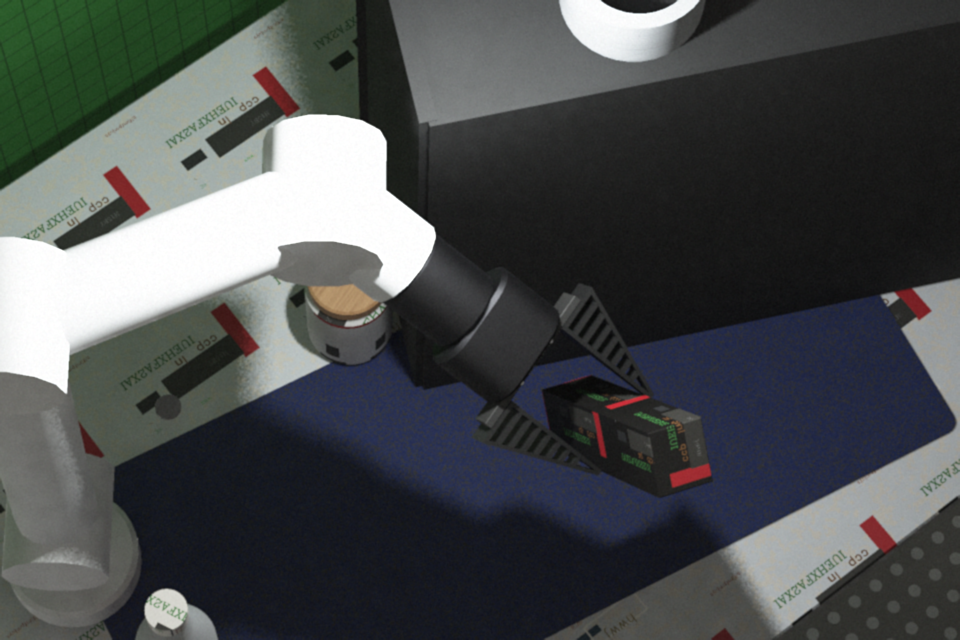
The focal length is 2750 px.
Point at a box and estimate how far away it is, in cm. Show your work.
Location: (630, 435)
Opposite edges: (612, 475), (643, 395)
Apparent span = sqrt((643 - 612)^2 + (475 - 395)^2) = 86 px
Real span ≈ 5.9 cm
Depth = focal length * real span / apparent span = 2750 * 5.9 / 86 = 188.7 cm
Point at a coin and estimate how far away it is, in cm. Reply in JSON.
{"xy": [168, 407], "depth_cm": 223.5}
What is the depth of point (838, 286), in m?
2.243
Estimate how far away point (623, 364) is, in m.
1.872
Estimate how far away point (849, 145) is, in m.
1.966
